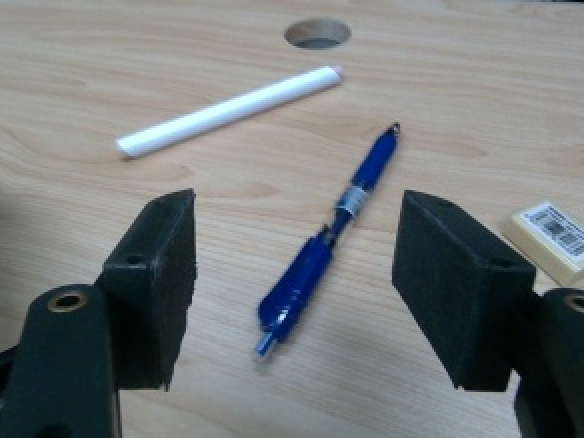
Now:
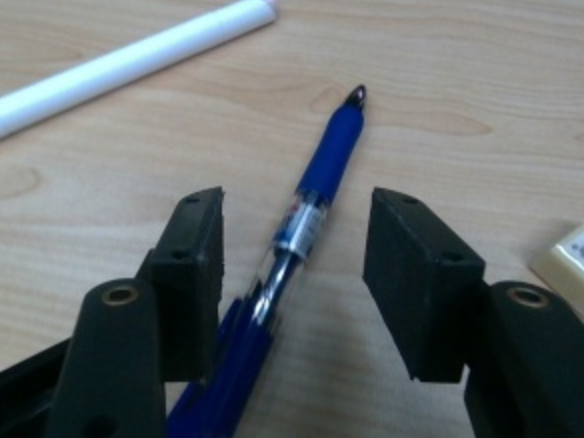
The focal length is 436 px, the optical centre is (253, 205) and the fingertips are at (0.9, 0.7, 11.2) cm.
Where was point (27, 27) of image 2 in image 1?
[173, 83]
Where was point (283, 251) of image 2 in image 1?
[341, 209]
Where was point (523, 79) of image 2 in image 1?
[514, 123]
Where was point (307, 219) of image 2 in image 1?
[356, 195]
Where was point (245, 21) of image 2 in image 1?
[319, 82]
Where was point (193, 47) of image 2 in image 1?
[284, 97]
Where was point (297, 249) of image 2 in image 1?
[349, 209]
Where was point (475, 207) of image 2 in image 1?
[469, 198]
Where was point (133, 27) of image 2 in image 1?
[243, 84]
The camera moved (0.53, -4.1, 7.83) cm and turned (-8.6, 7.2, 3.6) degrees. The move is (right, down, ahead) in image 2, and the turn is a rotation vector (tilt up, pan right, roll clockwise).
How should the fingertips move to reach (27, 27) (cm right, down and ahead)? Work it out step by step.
Match in image 1: (173, 83)
Lens distortion: small
Without the rotation = (173, 83) rotated by (8.6, -7.2, -3.6) degrees = (98, 11)
Disparity in x = 98 - 27 = 71 px
Pixels from centre = 98 - 253 = -155 px
Depth = (focal length × move right - pixels from centre × move ahead) / disparity = (436 × 0.53 - (-155) × 7.83) / 71 = (231.08 - (-1213.65)) / 71 = 1444.73 / 71 = 20.3 cm
Right of the camera = (x - centre x) × depth / focal length = (27 - 253) × 20.3 / 436 = -10.5 cm
Down from the camera = (y - centre y) × depth / focal length = (27 - 205) × 20.3 / 436 = -8.3 cm
From the fingertips = (right, down, depth) - fingertips = (-10.5, -8.3, 20.3) - (0.9, 0.7, 11.2) = (-11.4, -9.0, 9.1) cm
Would the fingertips close on that exact spot? no
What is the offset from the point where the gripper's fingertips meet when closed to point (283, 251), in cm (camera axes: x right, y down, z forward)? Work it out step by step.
Match in image 1: (341, 209)
Lens distortion: small
Without the rotation = (341, 209) rotated by (8.6, -7.2, -3.6) degrees = (284, 140)
Disparity in y = 140 - 251 = -111 px
Pixels from centre = 140 - 205 = -65 px
Depth = (focal length × move down - pixels from centre × move ahead) / disparity = (436 × (-4.1) - (-65) × 7.83) / (-111) = (-1787.6 - (-508.95)) / (-111) = -1278.65 / (-111) = 11.5 cm
Right of the camera = (x - centre x) × depth / focal length = (283 - 253) × 11.5 / 436 = 0.8 cm
Down from the camera = (y - centre y) × depth / focal length = (251 - 205) × 11.5 / 436 = 1.2 cm
From the fingertips = (right, down, depth) - fingertips = (0.8, 1.2, 11.5) - (0.9, 0.7, 11.2) = (-0.1, 0.5, 0.3) cm
Would the fingertips close on that exact spot? yes
